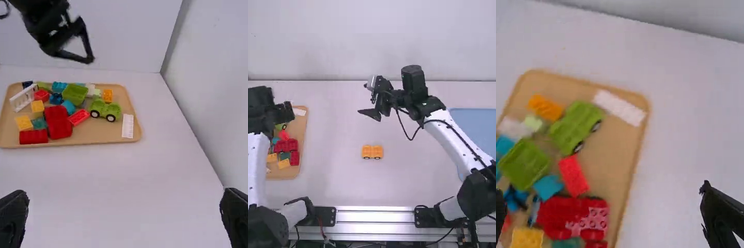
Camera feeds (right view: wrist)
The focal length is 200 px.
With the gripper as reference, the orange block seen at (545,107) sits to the left.
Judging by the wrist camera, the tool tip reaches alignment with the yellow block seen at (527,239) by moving down.
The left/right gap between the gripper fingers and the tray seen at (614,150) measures 1.9cm right.
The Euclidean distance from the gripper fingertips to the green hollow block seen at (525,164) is 26.6cm.
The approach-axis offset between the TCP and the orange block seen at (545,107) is 27.1cm.
